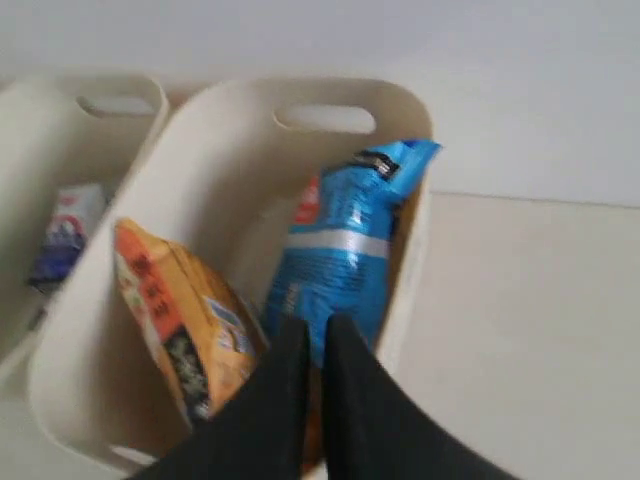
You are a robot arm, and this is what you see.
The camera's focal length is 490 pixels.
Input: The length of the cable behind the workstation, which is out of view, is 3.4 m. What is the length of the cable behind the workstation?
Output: 3.4 m
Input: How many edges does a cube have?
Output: Twelve edges
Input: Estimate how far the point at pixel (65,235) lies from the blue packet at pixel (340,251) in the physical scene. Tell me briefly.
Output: approx 0.298 m
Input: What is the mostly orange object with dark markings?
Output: A packet, apparently of packaged goods
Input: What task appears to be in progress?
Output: A gripper appears to be positioned to pick packaged items from a bin.
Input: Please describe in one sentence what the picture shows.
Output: The picture shows a pale bin with handle cut-outs holding an orange packet and a blue packet, with part of a second bin to the left and dark gripper fingers at the bottom edge.
